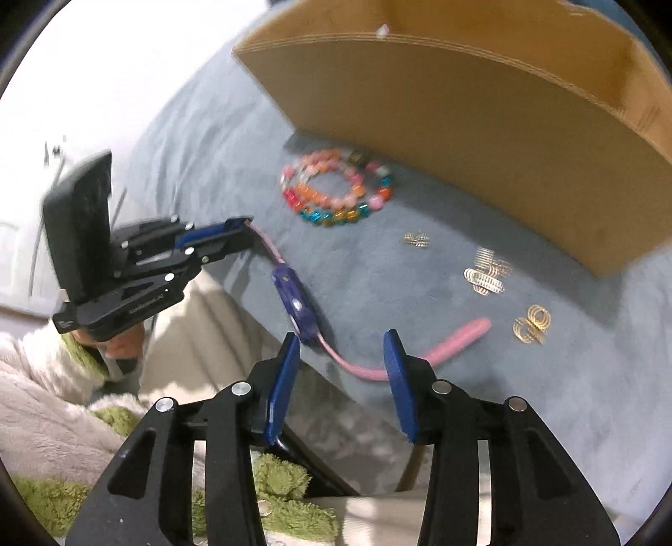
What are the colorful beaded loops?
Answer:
They look like beaded bracelets.
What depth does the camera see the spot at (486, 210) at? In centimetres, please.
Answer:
15.1 centimeters
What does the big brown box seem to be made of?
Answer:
It seems to be made of cardboard.
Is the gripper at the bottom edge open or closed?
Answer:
The gripper is open, with a gap between its blue-tipped fingers.
